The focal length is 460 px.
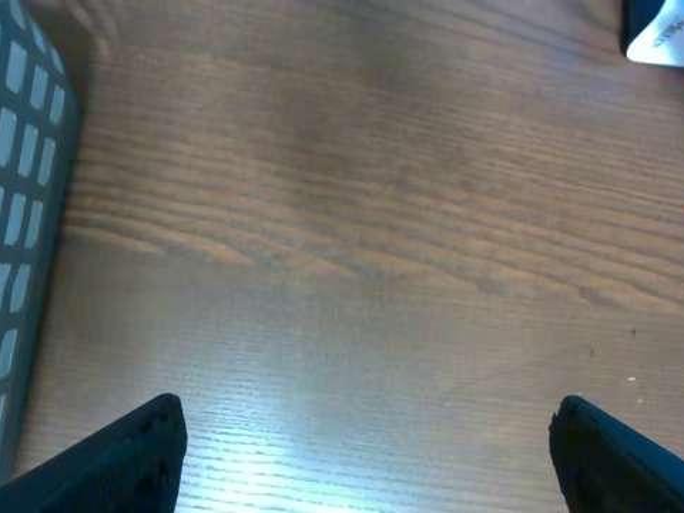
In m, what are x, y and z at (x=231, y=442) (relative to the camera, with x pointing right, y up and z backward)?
(-0.074, -0.126, -0.316)

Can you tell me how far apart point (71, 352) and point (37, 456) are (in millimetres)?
69

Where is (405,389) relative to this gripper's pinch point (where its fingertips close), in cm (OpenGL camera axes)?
(4.1, -6.1, -23.2)

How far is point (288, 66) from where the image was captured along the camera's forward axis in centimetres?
33.8

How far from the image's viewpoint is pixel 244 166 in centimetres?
33.0

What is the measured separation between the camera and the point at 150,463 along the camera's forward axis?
0.283ft

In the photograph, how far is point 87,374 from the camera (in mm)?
313

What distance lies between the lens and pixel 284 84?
0.336m

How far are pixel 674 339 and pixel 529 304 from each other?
0.402ft

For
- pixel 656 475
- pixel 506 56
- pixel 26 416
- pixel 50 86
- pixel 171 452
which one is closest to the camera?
pixel 656 475

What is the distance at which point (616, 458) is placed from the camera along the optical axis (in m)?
0.071

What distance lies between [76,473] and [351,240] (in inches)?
10.75

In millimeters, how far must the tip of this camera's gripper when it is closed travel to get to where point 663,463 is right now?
53

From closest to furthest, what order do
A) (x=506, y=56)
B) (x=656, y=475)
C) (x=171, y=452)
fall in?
(x=656, y=475)
(x=171, y=452)
(x=506, y=56)

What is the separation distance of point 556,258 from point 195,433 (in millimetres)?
287

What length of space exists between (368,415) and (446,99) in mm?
239

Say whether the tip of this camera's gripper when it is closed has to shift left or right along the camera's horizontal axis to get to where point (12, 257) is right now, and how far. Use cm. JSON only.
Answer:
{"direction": "left", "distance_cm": 17.6}

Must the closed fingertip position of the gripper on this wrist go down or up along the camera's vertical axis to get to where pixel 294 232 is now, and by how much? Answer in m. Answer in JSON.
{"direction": "up", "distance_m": 0.050}

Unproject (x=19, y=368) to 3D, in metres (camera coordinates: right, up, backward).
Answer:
(-0.192, -0.067, -0.284)

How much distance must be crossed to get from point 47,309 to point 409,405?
0.830 ft

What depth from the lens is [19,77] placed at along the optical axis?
0.759ft

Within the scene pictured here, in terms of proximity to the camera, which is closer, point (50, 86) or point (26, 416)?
point (50, 86)

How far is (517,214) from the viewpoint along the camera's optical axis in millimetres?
342

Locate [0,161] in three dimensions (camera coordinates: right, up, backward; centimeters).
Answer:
(-15.9, 4.4, -22.3)

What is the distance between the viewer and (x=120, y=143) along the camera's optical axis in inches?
12.80

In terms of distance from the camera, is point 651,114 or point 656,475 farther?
point 651,114

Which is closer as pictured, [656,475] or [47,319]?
[656,475]
